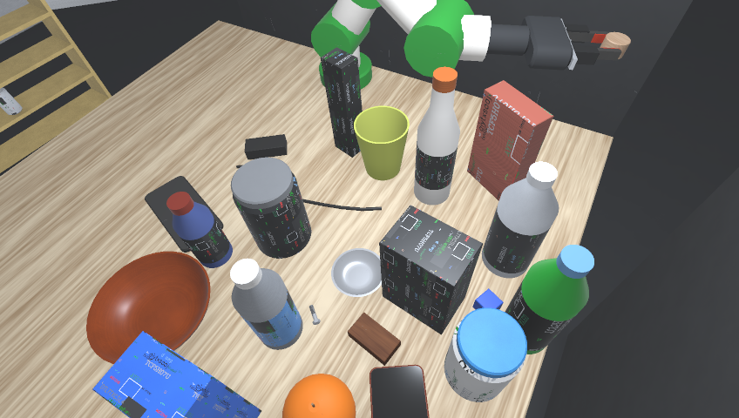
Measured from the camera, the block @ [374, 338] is 52 centimetres away.
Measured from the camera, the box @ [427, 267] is 44 centimetres away.
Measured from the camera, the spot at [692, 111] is 193 centimetres away.
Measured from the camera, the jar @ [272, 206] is 52 centimetres away.
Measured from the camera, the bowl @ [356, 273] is 60 centimetres away.
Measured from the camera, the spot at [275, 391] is 51 centimetres away.
